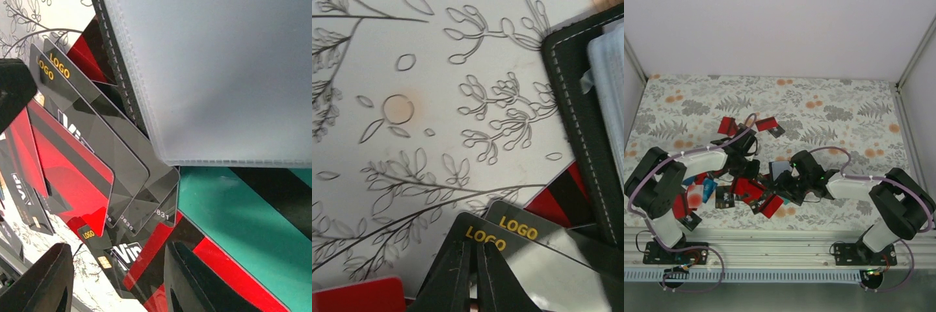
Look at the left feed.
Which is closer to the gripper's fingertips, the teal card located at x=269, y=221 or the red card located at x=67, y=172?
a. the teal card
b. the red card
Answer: a.
